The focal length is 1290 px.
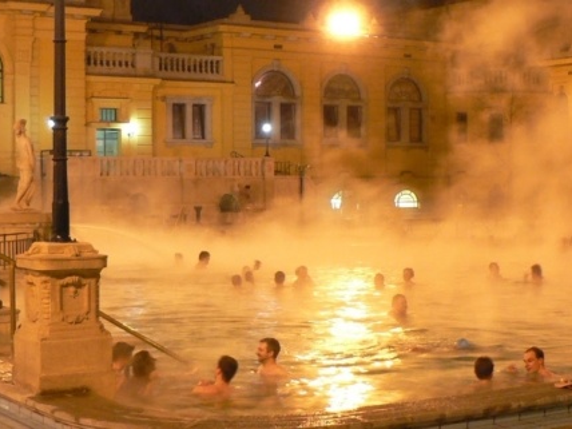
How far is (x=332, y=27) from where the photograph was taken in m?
55.6

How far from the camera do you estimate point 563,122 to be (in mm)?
57456

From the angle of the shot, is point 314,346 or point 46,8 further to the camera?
point 46,8

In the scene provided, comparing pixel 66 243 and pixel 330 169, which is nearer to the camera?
pixel 66 243

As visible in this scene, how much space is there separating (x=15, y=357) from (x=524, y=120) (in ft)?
154

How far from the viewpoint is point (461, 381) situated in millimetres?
14191

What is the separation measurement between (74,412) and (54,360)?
943 millimetres

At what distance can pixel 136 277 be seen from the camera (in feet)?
91.1

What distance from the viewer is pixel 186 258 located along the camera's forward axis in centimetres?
3318

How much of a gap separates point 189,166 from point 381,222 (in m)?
7.36

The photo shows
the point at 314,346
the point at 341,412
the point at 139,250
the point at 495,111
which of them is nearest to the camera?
the point at 341,412

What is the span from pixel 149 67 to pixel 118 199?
7.54m

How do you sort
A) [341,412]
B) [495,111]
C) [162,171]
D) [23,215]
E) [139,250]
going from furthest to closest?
[495,111], [162,171], [139,250], [23,215], [341,412]

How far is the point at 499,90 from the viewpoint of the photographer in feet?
174

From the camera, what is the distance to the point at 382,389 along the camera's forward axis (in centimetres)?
1365

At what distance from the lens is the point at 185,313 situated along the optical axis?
69.2ft

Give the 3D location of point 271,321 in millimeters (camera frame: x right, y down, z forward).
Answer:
(-214, 1645, 19854)

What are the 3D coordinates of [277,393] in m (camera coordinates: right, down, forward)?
(-0.09, 1.85, 13.35)

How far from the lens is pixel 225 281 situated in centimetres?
2636

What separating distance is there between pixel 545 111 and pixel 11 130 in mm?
24261

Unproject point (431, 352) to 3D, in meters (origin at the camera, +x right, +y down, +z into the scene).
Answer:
(1.87, 1.77, 16.49)

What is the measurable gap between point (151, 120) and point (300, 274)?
26734 mm
